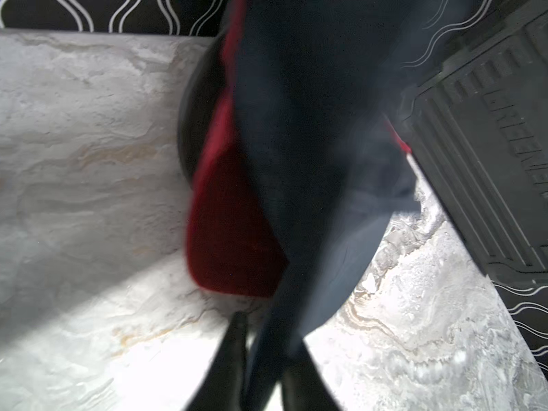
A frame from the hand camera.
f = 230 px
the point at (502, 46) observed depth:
0.285 m
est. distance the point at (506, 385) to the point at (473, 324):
0.092 m
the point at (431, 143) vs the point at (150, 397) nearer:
the point at (150, 397)
